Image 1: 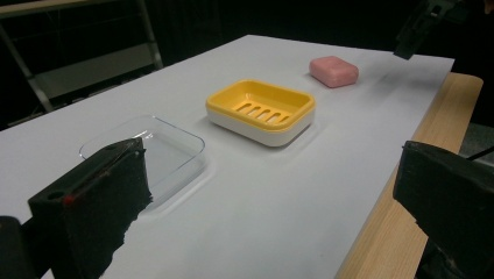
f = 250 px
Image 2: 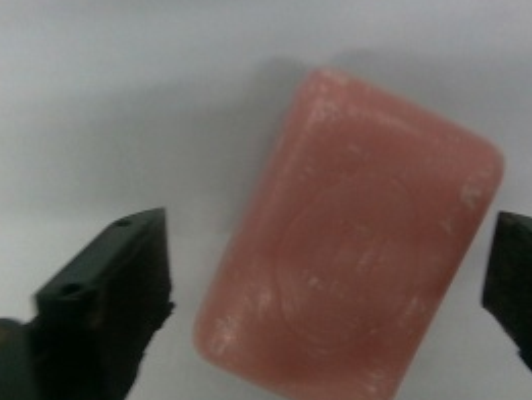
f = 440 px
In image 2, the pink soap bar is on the right.
